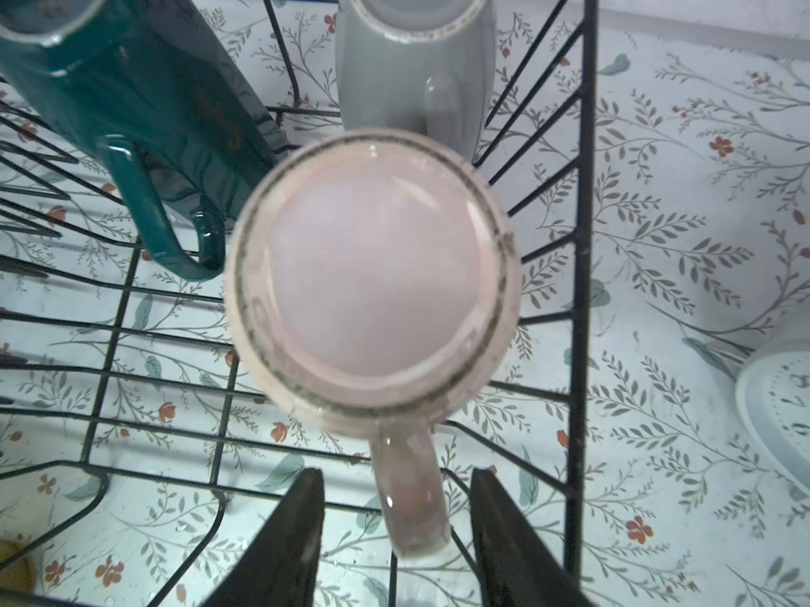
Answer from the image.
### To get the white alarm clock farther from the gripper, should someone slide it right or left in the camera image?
right

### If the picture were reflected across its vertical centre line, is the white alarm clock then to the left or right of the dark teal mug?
left

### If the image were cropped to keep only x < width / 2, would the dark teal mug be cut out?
no

